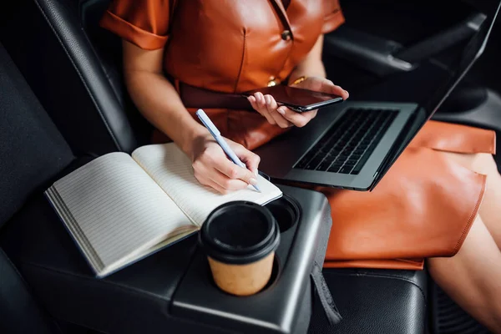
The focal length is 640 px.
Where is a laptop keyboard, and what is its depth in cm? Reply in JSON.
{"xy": [348, 142], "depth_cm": 98.7}
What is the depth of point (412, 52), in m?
1.276
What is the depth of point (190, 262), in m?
0.753
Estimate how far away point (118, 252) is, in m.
0.738
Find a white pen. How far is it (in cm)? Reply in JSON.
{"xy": [220, 140], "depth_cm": 79.7}
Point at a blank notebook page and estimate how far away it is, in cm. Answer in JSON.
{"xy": [189, 186], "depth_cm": 82.6}
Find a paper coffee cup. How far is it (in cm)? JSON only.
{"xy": [240, 246], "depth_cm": 66.8}
